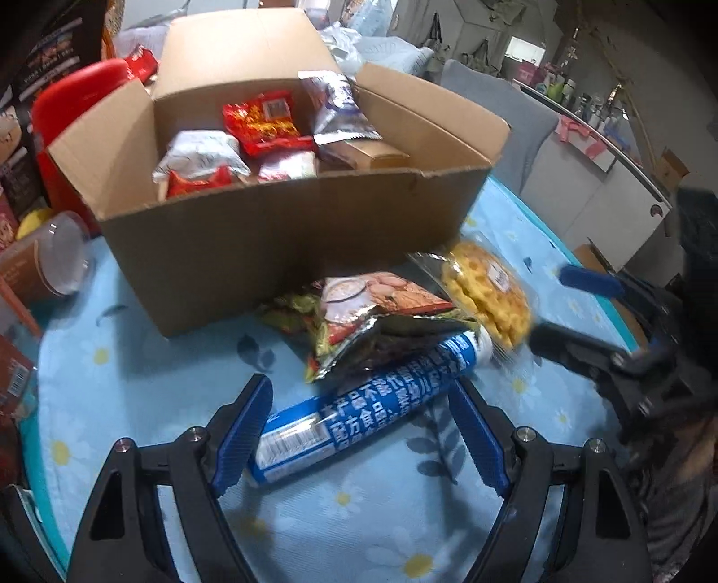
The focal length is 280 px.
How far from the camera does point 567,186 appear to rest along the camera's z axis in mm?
1109

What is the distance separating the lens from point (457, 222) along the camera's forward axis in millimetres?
198

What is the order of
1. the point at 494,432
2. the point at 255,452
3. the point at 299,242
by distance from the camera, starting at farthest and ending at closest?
the point at 299,242 > the point at 255,452 > the point at 494,432

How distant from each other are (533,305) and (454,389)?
0.550 ft

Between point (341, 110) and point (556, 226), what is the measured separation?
1617 millimetres

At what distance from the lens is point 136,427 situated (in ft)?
0.33

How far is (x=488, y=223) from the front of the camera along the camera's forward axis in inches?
11.16

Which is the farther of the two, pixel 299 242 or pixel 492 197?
pixel 492 197

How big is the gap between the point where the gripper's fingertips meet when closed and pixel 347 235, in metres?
0.07

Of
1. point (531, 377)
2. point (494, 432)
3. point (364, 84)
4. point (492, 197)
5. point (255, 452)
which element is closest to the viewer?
point (494, 432)

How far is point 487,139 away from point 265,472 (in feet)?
0.81

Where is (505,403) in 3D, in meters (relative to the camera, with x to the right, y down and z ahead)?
(0.099, 0.067, 0.157)

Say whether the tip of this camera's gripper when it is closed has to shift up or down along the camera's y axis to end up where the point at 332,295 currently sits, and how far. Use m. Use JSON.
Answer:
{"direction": "up", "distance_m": 0.038}

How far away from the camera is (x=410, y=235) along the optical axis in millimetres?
171

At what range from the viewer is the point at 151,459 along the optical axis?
5.8 centimetres

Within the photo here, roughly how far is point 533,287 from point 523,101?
90.6 centimetres

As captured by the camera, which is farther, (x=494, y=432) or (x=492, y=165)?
(x=492, y=165)

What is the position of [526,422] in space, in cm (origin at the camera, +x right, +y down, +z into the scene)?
(11.5, 8.1, 15.0)

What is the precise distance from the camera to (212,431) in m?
0.07

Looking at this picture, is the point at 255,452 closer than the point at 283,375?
Yes

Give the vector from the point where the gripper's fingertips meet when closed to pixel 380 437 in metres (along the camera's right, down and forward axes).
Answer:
(0.012, 0.035, 0.000)

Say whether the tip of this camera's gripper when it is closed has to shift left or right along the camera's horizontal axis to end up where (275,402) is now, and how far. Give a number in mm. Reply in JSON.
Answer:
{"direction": "left", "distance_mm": 42}

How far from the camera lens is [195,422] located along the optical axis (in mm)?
113

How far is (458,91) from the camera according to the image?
2.240 feet

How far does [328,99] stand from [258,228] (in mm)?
208

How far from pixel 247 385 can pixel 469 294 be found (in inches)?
5.22

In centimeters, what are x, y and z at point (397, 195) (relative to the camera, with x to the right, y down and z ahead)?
(2.0, -5.3, 12.8)
